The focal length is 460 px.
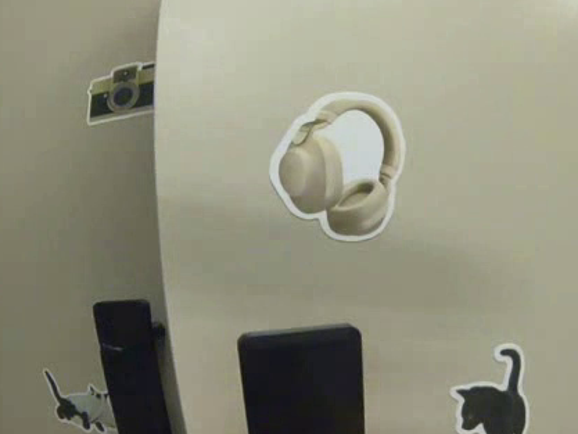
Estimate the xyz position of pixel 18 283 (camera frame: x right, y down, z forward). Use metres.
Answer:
(-0.149, 0.033, 0.209)

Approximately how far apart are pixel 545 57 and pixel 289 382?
0.17m

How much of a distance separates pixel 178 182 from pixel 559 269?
0.455 feet

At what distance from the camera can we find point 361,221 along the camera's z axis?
0.14 m

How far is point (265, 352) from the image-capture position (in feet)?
0.32

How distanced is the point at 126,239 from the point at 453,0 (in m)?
0.19

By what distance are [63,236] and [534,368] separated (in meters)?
0.23

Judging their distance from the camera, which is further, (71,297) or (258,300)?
(71,297)

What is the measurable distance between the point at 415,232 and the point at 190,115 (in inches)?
3.23

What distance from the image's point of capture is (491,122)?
14.4 cm

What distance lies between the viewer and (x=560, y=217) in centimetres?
14.5

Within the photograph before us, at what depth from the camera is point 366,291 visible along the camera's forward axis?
136mm

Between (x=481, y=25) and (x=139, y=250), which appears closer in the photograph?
(x=481, y=25)

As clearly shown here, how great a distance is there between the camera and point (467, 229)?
0.460ft

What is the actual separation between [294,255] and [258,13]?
96 millimetres

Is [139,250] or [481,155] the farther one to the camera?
[139,250]

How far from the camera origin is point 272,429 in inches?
3.66

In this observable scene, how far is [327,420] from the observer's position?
0.10 meters

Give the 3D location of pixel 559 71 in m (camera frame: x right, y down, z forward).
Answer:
(0.106, -0.075, 0.149)

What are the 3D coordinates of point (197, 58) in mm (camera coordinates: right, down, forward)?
(-30, -60, 136)

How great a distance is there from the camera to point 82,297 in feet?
0.68
